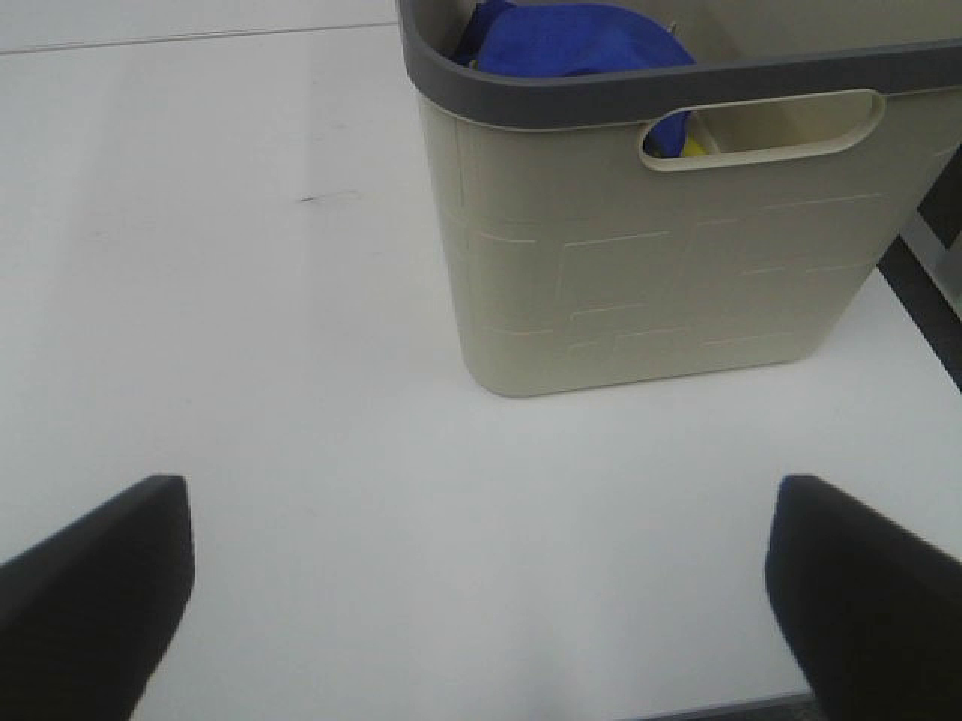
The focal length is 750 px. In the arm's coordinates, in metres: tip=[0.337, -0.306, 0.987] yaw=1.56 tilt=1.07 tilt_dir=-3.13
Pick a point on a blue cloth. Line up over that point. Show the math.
Blue cloth: at (579, 36)
Spot straight below the gripper: below the picture
Offset right in the picture ≈ 0.066 m
Offset up in the picture ≈ 0.417 m
Picture right, in the arm's axes = (cos(yaw), sin(yaw)) = (cos(1.56), sin(1.56)) = (0.011, 1.000)
Picture up, in the arm's axes = (-sin(yaw), cos(yaw)) = (-1.000, 0.011)
Move = offset right × picture right + offset up × picture up = 0.066 × (0.011, 1.000) + 0.417 × (-1.000, 0.011) = (-0.416, 0.071) m
Goal = tip + move = (0.337, -0.306) + (-0.416, 0.071) = (-0.079, -0.235) m
Length of the move = √((-0.416)² + 0.071²) = 0.422 m
Lined up before moving (within 0.02 m)? 0.422 ≥ 0.02, so no
